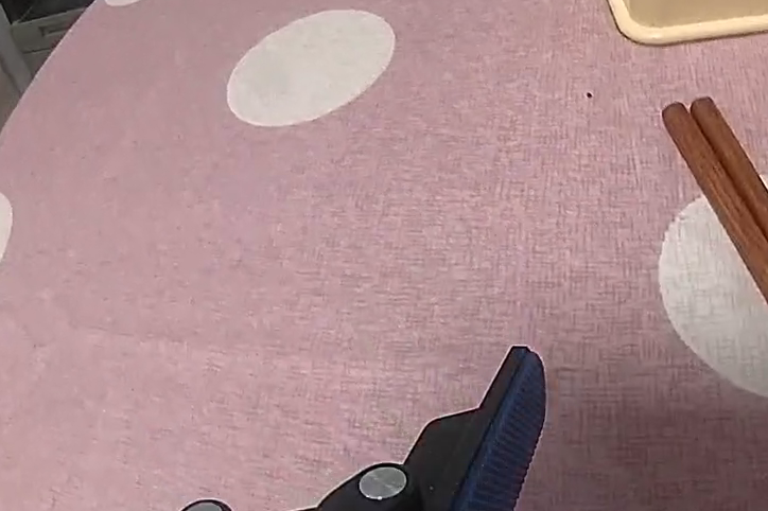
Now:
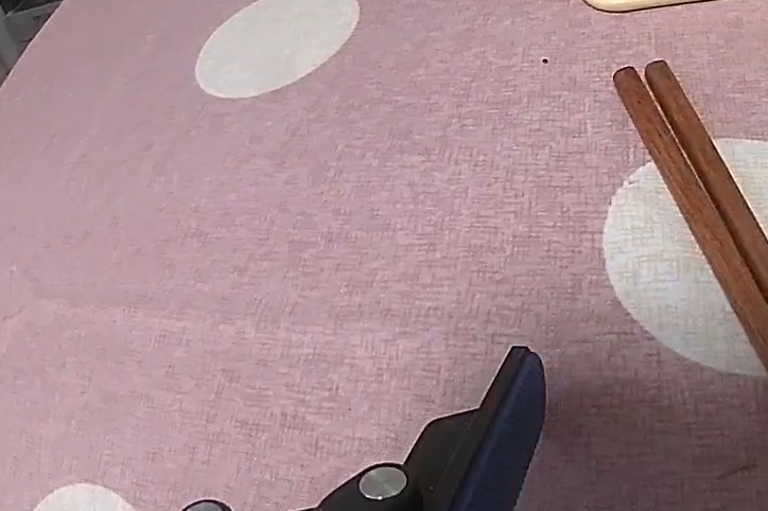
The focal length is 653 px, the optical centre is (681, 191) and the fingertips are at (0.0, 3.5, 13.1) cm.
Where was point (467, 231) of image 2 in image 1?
[524, 267]
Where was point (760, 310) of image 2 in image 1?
out of view
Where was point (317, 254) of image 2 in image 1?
[371, 289]
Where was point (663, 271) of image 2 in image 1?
[718, 305]
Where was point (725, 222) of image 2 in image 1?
out of view
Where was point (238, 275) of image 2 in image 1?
[288, 308]
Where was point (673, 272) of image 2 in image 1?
[728, 306]
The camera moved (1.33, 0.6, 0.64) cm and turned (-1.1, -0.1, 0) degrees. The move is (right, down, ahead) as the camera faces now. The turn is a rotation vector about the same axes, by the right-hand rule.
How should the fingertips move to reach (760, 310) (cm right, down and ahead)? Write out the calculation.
Match in image 1: out of view, so can't triangulate
Depth ≈ 13.8 cm
Right of the camera = (x - centre x) · depth / focal length = (760 - 681) · 13.8 / 653 = 1.7 cm
Down from the camera = (y - centre y) · depth / focal length = (310 - 191) · 13.8 / 653 = 2.5 cm
From the fingertips = (right, down, depth) - fingertips = (1.7, 2.5, 13.8) - (0.0, 3.5, 13.1) = (1.7, -1.0, 0.7) cm
Between the fingers? maybe
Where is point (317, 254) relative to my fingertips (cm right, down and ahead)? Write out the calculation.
Match in image 1: (371, 289)
Lens distortion: too large to triangulate
Depth ≈ 14.6 cm
Right of the camera ≈ -9.2 cm
Down from the camera ≈ 1.6 cm
From the fingertips = (right, down, depth) - fingertips = (-9.2, 1.6, 14.6) - (0.0, 3.5, 13.1) = (-9.2, -1.9, 1.5) cm
Between the fingers? no
